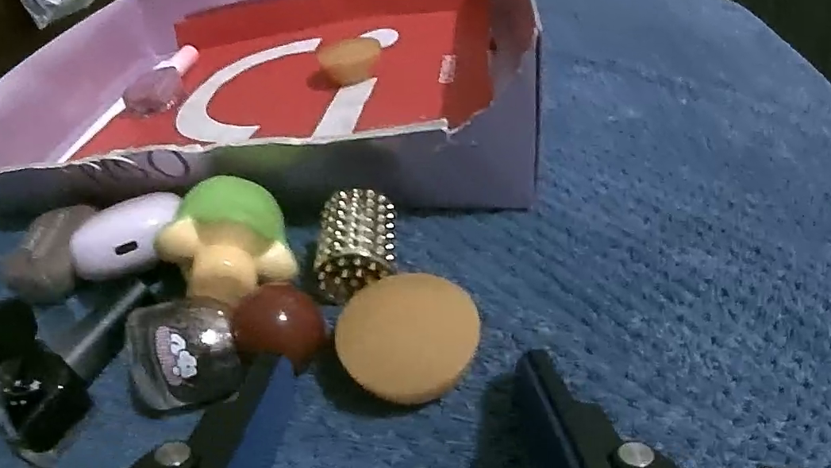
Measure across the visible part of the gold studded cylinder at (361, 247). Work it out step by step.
Actual size ≈ 2.4 cm
Endpoints: (315, 247), (394, 247)
Apparent size = 394 - 315 = 79 px
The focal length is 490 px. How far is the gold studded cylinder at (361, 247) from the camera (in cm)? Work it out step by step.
Depth = focal length * actual size / apparent size = 490 * 2.4 / 79 = 14.9 cm
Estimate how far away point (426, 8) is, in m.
0.324
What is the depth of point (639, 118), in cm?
21.5
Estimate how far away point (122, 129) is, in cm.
27.9
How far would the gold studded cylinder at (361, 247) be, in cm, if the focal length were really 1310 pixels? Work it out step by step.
Depth = focal length * actual size / apparent size = 1310 * 2.4 / 79 = 39.8 cm
